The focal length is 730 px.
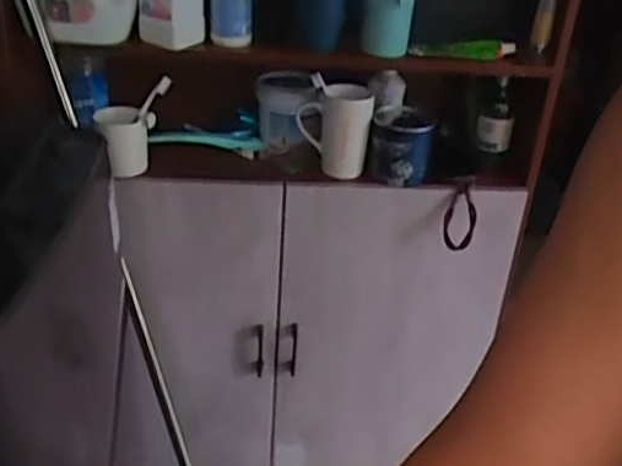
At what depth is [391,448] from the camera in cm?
156.0

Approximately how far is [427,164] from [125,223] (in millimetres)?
518

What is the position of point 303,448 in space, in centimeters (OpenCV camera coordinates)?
(-1.5, 45.4, 153.3)

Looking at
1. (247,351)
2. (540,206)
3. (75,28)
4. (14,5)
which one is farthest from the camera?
(247,351)

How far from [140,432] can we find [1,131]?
0.718 metres

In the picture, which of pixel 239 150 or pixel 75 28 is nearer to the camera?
pixel 75 28

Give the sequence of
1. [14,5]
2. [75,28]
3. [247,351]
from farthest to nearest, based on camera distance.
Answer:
[247,351] → [75,28] → [14,5]

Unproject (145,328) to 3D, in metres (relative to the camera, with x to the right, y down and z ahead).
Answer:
(-0.301, 0.173, 1.342)

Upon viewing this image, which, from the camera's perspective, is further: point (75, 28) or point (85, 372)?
point (85, 372)

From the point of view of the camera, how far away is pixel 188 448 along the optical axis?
1.467 metres

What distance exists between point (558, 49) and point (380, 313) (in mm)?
583

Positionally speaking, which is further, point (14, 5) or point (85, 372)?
point (85, 372)

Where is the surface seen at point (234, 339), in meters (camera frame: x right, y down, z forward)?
(-0.145, 0.202, 1.394)

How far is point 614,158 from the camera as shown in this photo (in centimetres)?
26.8

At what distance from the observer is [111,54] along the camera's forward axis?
1.146 metres

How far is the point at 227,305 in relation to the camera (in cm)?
135.7

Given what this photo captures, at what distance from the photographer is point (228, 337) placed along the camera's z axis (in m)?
1.388

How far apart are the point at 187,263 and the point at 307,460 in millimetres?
541

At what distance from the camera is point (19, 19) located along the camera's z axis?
98.4cm

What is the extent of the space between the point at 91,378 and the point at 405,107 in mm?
766

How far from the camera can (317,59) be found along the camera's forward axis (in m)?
1.255

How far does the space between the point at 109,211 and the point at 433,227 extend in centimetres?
56.1

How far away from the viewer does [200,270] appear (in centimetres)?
131.1
